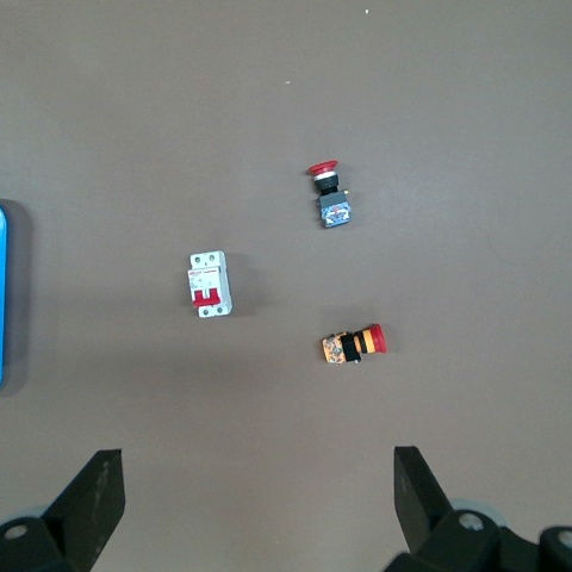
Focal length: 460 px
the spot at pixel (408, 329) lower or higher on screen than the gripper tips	Higher
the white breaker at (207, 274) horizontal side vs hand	Left
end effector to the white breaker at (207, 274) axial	37.9 centimeters
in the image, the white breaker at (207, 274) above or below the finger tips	Above
